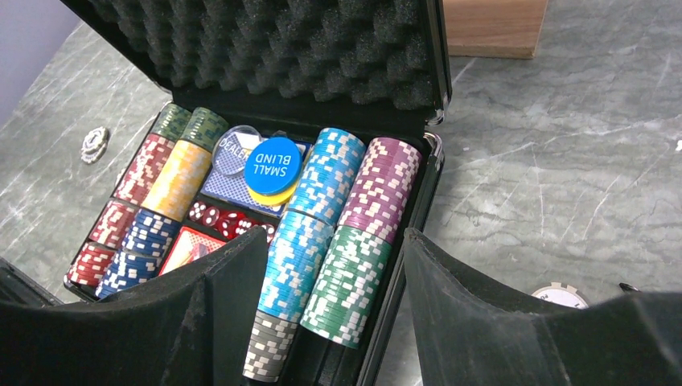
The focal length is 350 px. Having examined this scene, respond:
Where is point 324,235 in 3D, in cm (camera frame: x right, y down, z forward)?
(-1.6, 3.0, 24.0)

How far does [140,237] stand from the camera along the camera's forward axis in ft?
0.950

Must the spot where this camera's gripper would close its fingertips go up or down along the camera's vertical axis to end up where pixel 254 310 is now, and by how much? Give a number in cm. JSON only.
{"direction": "down", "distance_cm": 2.5}

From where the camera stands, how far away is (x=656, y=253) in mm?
202

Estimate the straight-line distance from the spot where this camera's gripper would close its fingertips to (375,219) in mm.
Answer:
77

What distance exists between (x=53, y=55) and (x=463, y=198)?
761 mm

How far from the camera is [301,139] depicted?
0.950 feet

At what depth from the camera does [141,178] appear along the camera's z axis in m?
0.324

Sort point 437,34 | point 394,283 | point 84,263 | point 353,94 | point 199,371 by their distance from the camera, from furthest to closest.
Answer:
point 84,263, point 353,94, point 394,283, point 437,34, point 199,371

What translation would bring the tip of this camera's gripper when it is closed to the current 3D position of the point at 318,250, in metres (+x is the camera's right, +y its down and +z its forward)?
(-0.014, 0.021, 0.088)

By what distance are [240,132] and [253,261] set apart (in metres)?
0.214

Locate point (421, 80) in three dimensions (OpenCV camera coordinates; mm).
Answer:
(48, -71, 223)

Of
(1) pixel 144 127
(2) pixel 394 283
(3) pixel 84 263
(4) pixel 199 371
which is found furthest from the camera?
(1) pixel 144 127

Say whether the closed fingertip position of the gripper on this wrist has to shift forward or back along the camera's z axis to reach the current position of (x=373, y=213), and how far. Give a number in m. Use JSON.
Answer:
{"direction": "forward", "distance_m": 0.074}

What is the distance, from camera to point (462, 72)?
298mm

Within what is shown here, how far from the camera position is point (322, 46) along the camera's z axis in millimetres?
228

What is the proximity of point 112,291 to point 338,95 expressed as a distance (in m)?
0.238

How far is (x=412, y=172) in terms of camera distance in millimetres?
239

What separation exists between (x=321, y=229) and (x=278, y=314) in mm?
61

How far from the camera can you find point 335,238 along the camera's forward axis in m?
0.229

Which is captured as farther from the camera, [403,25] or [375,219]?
[375,219]

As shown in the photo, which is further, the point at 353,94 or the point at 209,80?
the point at 209,80

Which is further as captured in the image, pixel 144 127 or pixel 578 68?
pixel 144 127

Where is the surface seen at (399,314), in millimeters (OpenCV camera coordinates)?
(36, 84, 238)

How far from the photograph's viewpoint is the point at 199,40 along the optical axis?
0.278 meters

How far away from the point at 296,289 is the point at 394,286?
64mm
